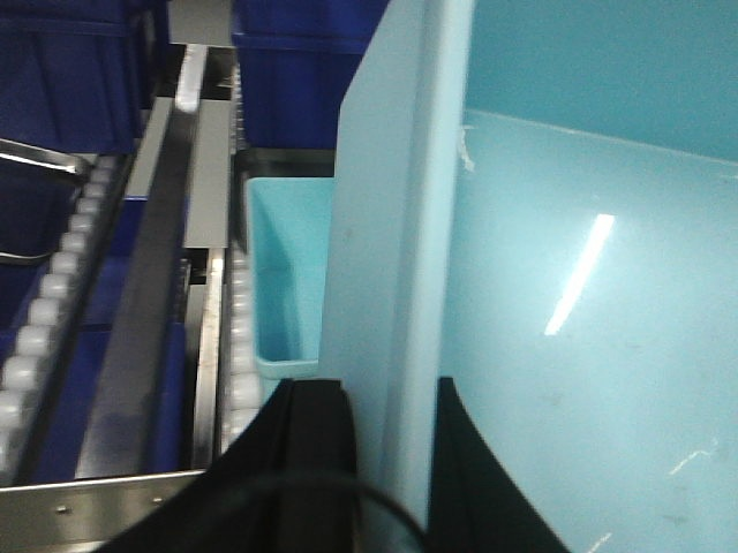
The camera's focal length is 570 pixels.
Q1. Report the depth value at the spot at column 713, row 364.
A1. ~21.9 cm

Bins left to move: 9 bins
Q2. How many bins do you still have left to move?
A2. I have 9 bins left to move.

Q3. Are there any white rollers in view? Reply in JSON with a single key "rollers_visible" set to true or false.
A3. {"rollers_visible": true}

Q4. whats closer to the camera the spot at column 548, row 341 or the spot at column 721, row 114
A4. the spot at column 548, row 341

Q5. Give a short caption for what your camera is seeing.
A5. Light blue plastic bin beside roller tracks

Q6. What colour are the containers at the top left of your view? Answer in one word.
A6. Blue

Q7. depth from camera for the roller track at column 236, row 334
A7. ~52.2 cm

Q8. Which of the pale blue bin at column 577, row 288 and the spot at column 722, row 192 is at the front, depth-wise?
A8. the pale blue bin at column 577, row 288

